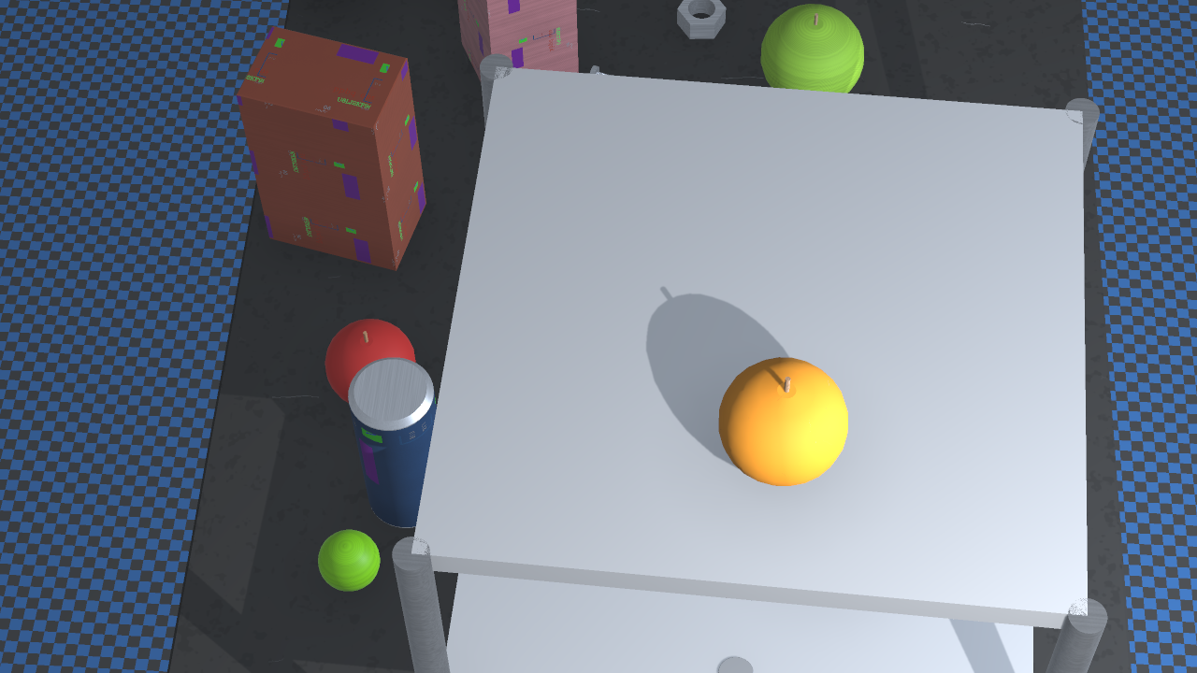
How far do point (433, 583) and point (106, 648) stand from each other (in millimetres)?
1138

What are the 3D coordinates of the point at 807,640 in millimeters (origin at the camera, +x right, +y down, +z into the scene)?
(114, 167, 1226)

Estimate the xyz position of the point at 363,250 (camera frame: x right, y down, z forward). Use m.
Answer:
(-0.166, -0.061, 1.584)

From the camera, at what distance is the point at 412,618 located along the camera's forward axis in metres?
1.105

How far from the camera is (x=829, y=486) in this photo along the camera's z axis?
108.3 cm

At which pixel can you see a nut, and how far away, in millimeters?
(698,24), 1695 millimeters

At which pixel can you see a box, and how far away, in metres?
(334,147), 1.489 metres

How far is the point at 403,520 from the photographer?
4.813 ft

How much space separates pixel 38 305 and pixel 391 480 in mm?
1048

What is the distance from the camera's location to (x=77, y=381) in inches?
90.77

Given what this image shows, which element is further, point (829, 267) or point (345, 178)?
point (345, 178)

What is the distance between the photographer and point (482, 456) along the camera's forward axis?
109.4cm

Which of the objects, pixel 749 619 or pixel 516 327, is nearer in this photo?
pixel 516 327

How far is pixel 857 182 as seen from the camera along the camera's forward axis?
1.183 metres

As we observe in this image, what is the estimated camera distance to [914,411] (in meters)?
1.105

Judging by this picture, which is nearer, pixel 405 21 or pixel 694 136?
pixel 694 136

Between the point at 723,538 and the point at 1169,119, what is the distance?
5.101 ft

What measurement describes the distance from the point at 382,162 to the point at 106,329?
3.048 ft

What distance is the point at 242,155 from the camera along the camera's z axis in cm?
246.4
